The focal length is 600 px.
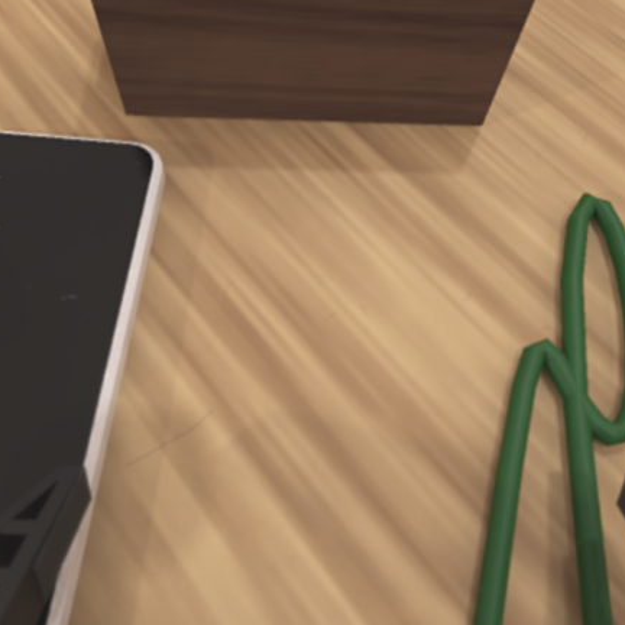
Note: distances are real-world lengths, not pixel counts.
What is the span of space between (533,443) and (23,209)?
0.14 meters

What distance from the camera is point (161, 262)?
16.5cm

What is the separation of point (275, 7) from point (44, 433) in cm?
11.8

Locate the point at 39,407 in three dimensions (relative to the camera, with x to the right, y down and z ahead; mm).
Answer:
(-62, 21, 137)

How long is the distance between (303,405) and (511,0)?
11.6cm

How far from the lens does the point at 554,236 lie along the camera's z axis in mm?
175

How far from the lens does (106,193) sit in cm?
16.4

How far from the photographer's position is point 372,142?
18.8 cm

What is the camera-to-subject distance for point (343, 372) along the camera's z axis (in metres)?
0.15

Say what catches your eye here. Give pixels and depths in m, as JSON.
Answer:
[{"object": "phone", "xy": [22, 334], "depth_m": 0.145}, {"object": "block", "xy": [310, 5], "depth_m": 0.152}]

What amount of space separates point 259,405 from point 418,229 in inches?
2.74

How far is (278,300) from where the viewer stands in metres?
0.16

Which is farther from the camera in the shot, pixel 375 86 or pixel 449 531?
pixel 375 86

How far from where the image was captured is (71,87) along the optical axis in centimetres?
19.1

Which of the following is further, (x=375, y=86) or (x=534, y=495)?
(x=375, y=86)

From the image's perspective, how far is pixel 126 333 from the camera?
0.15 meters

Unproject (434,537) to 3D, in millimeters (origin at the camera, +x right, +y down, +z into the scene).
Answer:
(28, 51, 137)
